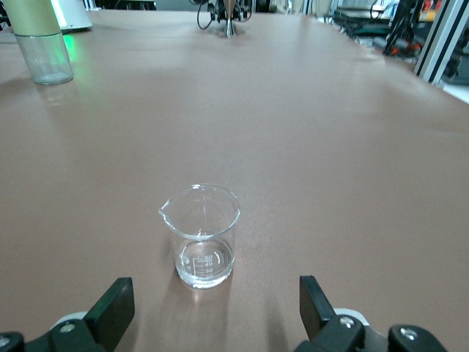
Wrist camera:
Query: sideways + vertical offset from gripper axis to the cup at column 201, row 215
Roughly is fine.
Result: The sideways and vertical offset from the gripper's axis to the cup at column 201, row 215 is 17 mm to the left and 21 mm up.
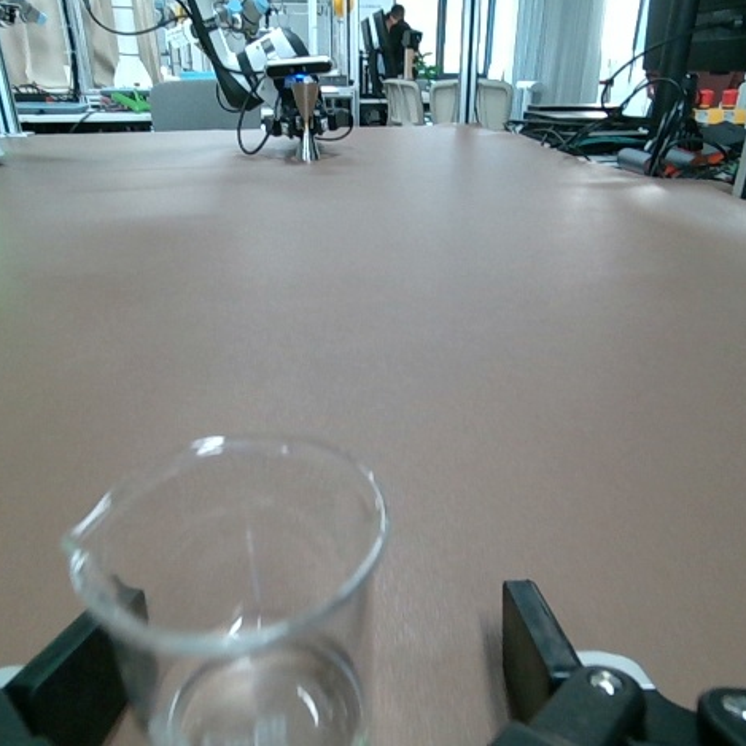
Query: sideways + vertical offset from gripper axis to the cup at column 223, row 563
Roughly is fine.
Result: The sideways and vertical offset from the gripper's axis to the cup at column 223, row 563 is 29 mm to the left and 3 mm up.
